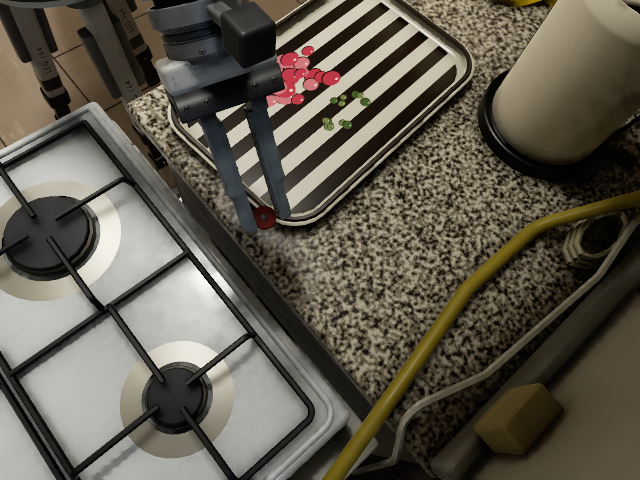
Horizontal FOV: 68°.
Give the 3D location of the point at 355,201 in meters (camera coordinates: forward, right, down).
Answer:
(0.584, 0.044, -0.047)

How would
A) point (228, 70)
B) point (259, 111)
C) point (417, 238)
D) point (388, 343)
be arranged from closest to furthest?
point (228, 70) < point (259, 111) < point (388, 343) < point (417, 238)

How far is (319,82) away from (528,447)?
0.491 meters

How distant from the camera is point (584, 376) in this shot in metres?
0.426

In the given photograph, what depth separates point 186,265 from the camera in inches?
21.51

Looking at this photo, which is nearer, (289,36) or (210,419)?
(210,419)

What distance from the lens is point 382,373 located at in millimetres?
508

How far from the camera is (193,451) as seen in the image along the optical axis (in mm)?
474

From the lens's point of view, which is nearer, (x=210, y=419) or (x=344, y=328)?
(x=210, y=419)

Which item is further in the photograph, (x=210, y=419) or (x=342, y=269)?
(x=342, y=269)

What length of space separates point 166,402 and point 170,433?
34 mm

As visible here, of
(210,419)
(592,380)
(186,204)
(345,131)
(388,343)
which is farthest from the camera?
(186,204)

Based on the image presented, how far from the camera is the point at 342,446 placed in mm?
535

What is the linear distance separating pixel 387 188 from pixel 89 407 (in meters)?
0.412

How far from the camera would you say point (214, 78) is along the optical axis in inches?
13.01

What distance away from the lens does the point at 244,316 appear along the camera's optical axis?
530 millimetres

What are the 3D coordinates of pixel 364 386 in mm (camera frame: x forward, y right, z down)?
(503, 47, 155)

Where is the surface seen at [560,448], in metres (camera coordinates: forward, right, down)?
(0.347, 0.176, 0.152)

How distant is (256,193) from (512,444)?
0.371 metres

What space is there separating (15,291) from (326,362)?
385 mm

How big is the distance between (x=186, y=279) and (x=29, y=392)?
18.9cm

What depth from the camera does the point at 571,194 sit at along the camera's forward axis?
61.8cm

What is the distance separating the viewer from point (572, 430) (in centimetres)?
35.6
